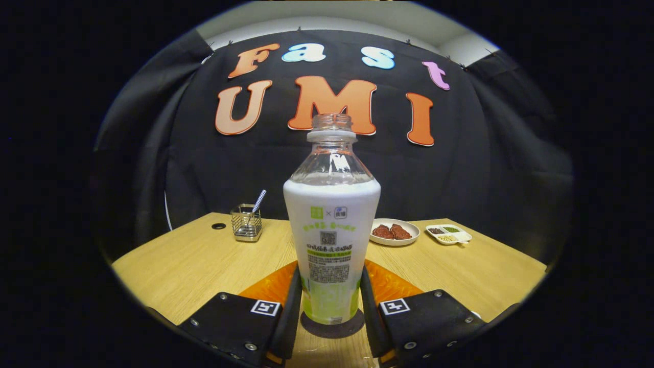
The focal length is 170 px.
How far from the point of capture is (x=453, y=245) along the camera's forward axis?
1.213ft

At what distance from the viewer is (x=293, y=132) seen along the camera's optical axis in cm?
58.2

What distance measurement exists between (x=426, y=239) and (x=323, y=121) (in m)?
0.495

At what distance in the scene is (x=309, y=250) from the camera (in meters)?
0.093

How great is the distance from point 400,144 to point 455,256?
0.525m

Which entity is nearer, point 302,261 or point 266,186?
point 302,261

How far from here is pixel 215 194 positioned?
0.633 metres

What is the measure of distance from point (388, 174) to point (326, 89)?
47.1 cm

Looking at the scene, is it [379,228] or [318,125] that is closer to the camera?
[318,125]

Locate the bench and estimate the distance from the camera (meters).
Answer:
(204, 266), 0.231 meters

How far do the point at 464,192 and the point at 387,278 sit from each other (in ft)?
3.030

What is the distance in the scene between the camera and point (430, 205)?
2.300ft

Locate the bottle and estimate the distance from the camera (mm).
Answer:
(331, 240), 87 mm

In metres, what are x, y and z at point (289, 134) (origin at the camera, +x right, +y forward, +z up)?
(-0.156, 0.583, 0.243)

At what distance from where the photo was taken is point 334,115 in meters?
0.091

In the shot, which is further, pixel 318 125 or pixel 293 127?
pixel 293 127

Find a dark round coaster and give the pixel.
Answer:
(332, 327)

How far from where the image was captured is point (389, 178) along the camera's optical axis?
0.648 meters

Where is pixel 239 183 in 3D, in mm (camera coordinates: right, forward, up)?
(-377, 620, 35)

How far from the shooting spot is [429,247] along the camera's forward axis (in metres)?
0.382
